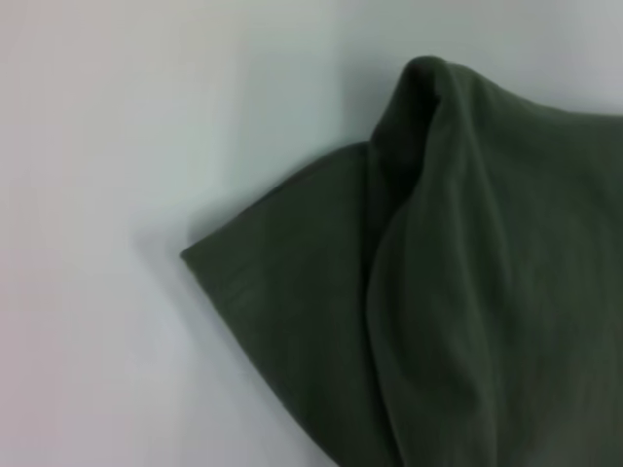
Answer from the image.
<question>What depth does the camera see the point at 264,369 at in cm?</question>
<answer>23.5</answer>
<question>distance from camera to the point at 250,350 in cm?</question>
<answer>23.4</answer>
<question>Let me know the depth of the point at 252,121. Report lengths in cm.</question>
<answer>24.0</answer>
